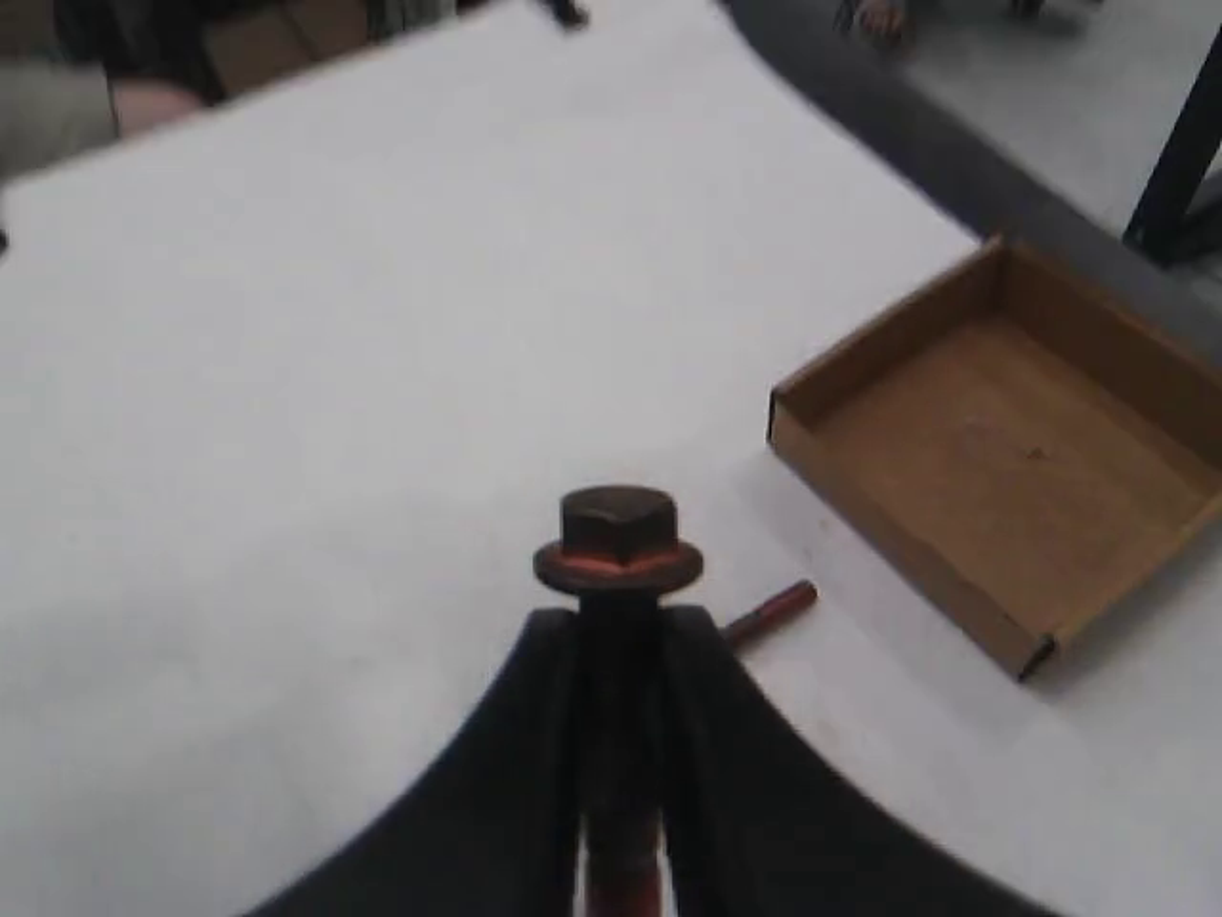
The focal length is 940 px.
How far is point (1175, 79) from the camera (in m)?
1.939
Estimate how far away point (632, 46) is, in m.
0.737
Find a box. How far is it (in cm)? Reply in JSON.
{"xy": [1011, 447], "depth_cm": 46.5}
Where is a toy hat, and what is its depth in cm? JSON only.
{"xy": [619, 545], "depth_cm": 10.5}
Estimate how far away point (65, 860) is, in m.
0.377
